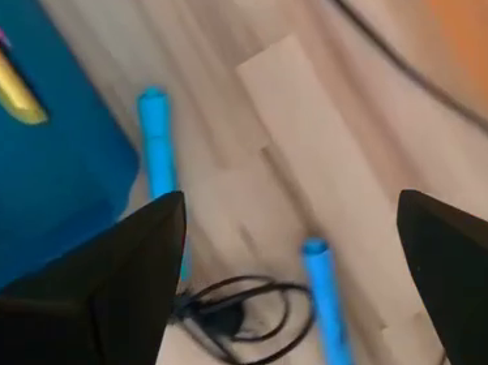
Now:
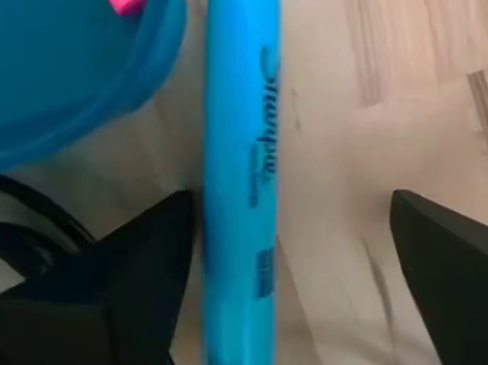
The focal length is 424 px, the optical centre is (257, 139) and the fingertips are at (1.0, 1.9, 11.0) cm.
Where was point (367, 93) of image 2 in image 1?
[221, 163]
